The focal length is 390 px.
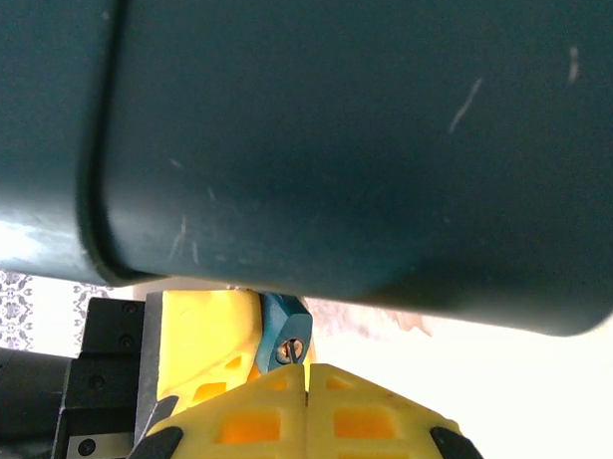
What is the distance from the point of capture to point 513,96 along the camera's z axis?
5.1 cm

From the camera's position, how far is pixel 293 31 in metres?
0.05

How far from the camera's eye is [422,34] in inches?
2.03

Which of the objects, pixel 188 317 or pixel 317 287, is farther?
pixel 188 317

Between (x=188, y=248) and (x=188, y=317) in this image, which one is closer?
(x=188, y=248)

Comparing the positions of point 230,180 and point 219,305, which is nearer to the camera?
point 230,180

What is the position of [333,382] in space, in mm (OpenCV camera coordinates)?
(6, 32, 81)

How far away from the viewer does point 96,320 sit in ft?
0.53

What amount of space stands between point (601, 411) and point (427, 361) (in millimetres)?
96

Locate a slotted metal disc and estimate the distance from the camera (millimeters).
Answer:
(283, 334), 110 millimeters

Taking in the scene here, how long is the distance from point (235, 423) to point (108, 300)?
0.12 metres

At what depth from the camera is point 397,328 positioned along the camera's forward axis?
230mm

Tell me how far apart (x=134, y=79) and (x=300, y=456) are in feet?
0.19

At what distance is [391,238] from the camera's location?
0.181ft

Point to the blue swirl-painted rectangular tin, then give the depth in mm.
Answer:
(336, 142), 53 mm

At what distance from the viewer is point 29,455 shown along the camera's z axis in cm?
18.7

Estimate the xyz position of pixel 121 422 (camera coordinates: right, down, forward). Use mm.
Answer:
(-76, 79, 157)

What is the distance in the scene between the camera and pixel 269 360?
4.32 inches

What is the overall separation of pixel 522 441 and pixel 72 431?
0.544 ft
